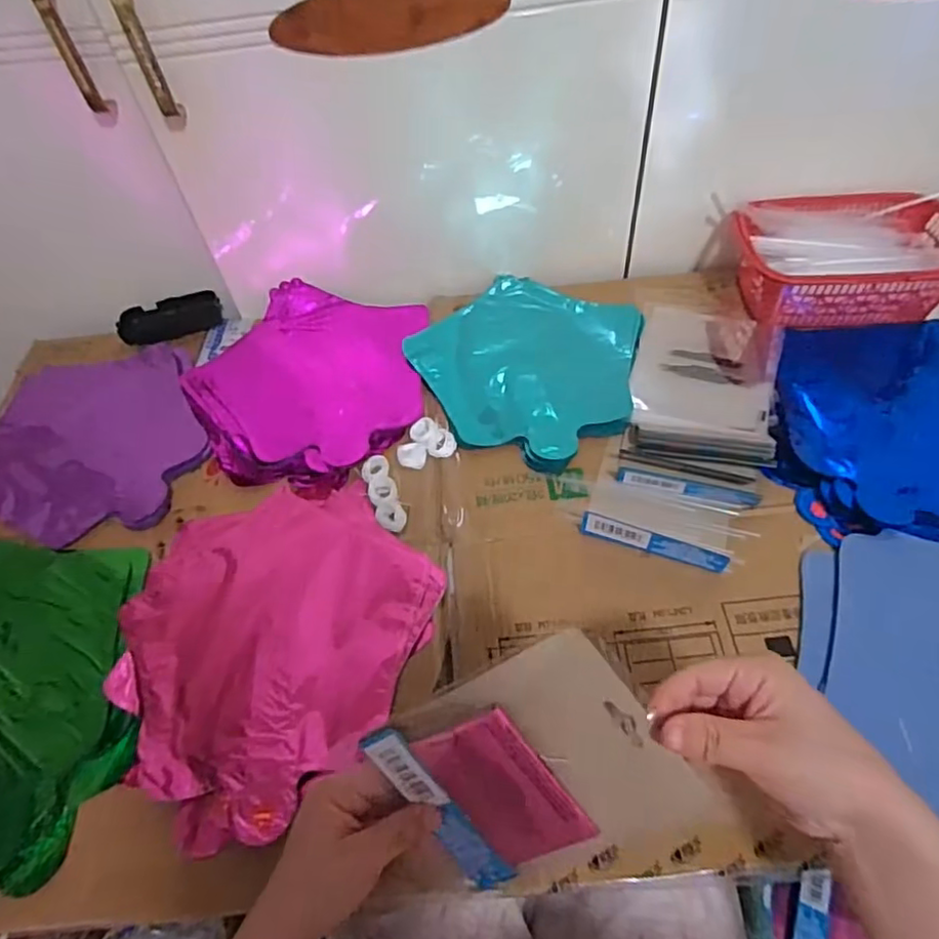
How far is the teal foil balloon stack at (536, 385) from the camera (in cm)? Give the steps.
Opposite edges: (403, 349), (637, 349)
Real size ≈ 23.1 cm
Size in pixels = 637 − 403 = 234 px
Focal length ≈ 630 px
Distance from the camera = focal length × real size / size in pixels = 630 × 23.1 / 234 = 62.2 cm
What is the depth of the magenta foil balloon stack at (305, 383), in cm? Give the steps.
Opposite edges: (181, 383), (422, 383)
Real size ≈ 24.4 cm
Size in pixels = 422 − 181 = 241 px
Distance from the camera = focal length × real size / size in pixels = 630 × 24.4 / 241 = 63.8 cm
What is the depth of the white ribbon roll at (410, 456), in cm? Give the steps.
Opposite edges: (396, 456), (427, 456)
Real size ≈ 2.8 cm
Size in pixels = 427 − 396 = 31 px
Distance from the camera = focal length × real size / size in pixels = 630 × 2.8 / 31 = 56.9 cm
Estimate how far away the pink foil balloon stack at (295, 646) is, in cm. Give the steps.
Opposite edges: (374, 515), (126, 782)
Real size ≈ 27.9 cm
Size in pixels = √((374 − 126)² + (782 − 515)²) = 364 px
Distance from the camera = focal length × real size / size in pixels = 630 × 27.9 / 364 = 48.3 cm
